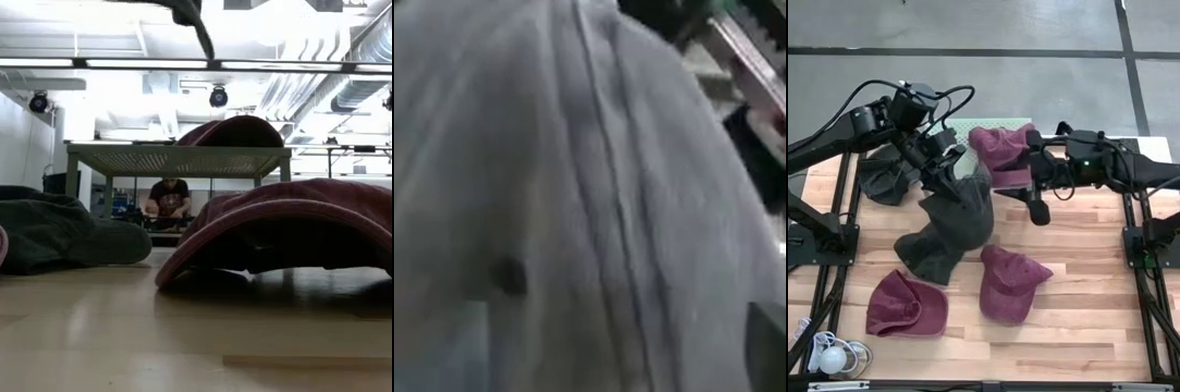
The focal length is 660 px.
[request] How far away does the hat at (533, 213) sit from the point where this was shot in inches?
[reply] Approx. 4.5 in
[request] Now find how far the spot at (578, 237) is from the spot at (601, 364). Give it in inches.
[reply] Approx. 0.9 in
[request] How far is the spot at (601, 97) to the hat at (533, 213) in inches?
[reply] Approx. 0.9 in
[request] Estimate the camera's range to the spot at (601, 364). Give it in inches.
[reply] Approx. 4.5 in
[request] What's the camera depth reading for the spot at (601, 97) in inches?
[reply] Approx. 4.3 in
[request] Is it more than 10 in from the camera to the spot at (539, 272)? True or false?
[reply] False
